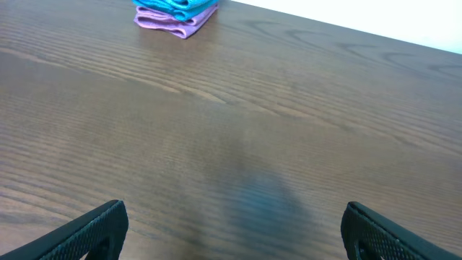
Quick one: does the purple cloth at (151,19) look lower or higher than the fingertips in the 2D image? In the 2D image, the purple cloth at (151,19) appears higher than the fingertips.
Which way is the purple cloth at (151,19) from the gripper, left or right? To reach the purple cloth at (151,19), the hand has to go left.
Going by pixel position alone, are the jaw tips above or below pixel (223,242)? The jaw tips appear above pixel (223,242) in the 2D image.
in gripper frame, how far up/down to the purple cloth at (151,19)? The up/down offset of the purple cloth at (151,19) from the tool axis, in the gripper's own frame, is 67 mm up.
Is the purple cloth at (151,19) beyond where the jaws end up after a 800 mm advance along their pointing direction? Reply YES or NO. NO
